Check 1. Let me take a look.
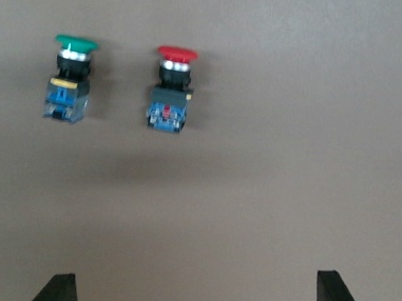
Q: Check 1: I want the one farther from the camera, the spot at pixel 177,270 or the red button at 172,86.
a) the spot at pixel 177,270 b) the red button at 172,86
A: a
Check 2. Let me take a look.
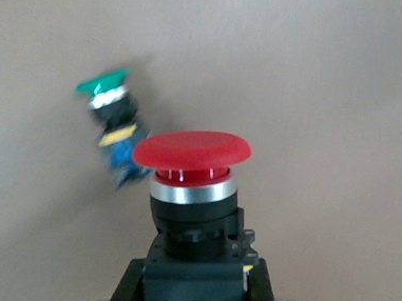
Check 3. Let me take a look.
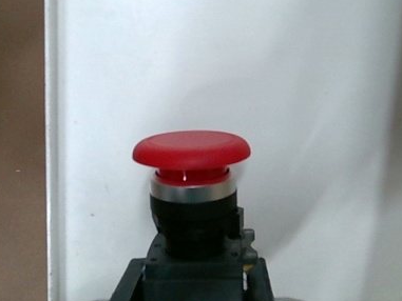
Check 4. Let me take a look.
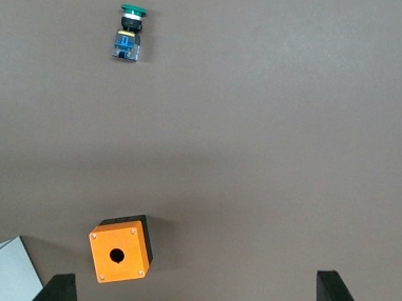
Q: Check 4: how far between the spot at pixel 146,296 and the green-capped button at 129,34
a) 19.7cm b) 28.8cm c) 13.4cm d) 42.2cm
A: d
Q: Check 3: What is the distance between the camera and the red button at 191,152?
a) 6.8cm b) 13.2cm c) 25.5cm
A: b
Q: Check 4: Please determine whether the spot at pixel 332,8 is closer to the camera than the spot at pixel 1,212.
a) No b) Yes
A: b
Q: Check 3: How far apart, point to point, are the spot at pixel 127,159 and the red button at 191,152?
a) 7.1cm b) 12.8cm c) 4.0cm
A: a
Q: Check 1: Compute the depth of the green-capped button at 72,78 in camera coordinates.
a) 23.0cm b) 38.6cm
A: b
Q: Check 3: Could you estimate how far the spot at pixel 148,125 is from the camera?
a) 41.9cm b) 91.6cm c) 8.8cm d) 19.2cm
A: d
